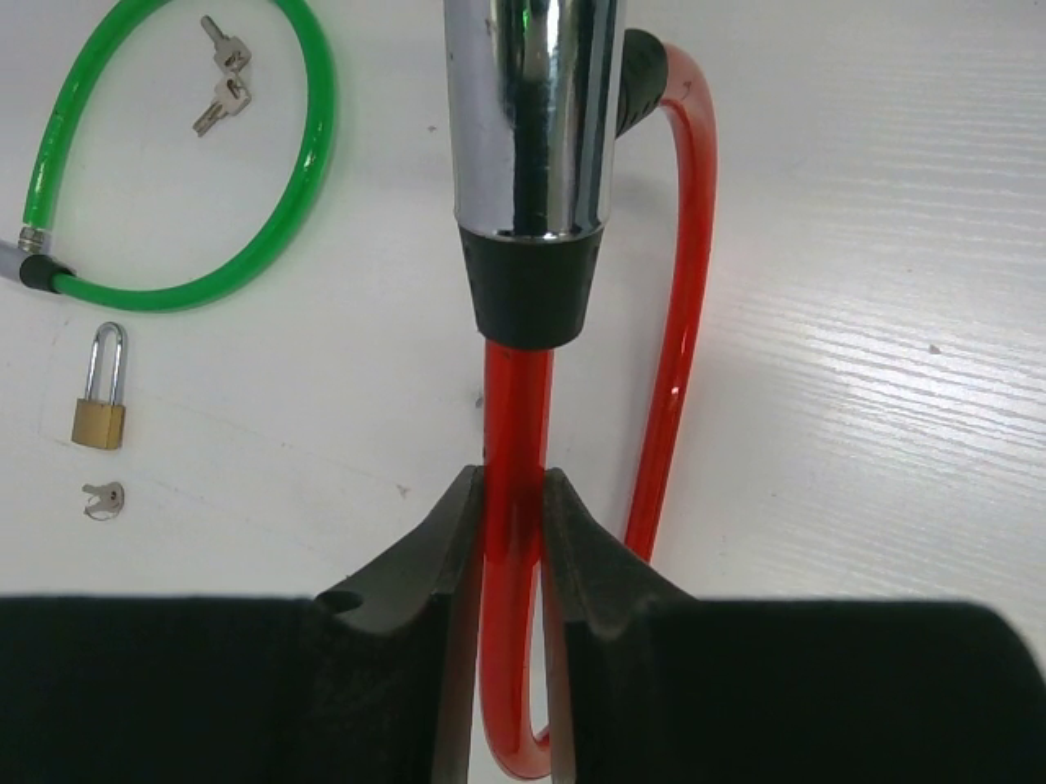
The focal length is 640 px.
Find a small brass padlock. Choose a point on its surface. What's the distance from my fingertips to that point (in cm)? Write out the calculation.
Where the fingertips would meet: at (511, 480), depth ~ 14.9 cm
Small brass padlock: at (100, 420), depth ~ 36.3 cm
Ahead = object depth - fingertip depth = 36.3 - 14.9 = 21.4 cm
Right of the fingertips ~ -24.3 cm
Down from the fingertips ~ -0.7 cm
Distance = sqrt(ahead**2 + right**2 + down**2) = sqrt(21.4**2 + (-24.3)**2 + (-0.7)**2) = 32.4 cm
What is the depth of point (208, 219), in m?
0.346
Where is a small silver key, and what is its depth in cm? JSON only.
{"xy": [231, 102], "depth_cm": 33.4}
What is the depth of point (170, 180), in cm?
35.5
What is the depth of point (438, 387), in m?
0.298
